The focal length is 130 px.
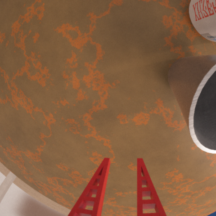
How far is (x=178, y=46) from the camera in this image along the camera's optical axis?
0.14 meters

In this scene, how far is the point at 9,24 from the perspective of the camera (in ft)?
0.55

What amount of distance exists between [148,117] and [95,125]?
3.33 inches

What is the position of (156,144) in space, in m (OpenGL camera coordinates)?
(0.079, -0.061, -0.209)

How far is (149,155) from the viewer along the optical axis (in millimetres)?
221

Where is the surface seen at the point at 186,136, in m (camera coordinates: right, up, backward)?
(0.128, -0.049, -0.193)

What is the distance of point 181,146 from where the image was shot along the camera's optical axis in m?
0.20

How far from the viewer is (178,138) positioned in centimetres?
19.7

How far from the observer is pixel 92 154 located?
24.3 cm

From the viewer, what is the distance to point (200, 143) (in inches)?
2.90

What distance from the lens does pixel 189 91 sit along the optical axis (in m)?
0.07

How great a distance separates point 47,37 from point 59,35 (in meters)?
0.02

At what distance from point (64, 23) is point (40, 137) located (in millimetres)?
213

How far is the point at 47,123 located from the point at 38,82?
0.08 meters

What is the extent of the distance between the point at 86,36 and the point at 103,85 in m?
0.07

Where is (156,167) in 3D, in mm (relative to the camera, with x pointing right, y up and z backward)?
(91, -118, -232)

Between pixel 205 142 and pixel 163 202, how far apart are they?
1.086 ft

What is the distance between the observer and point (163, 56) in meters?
0.15
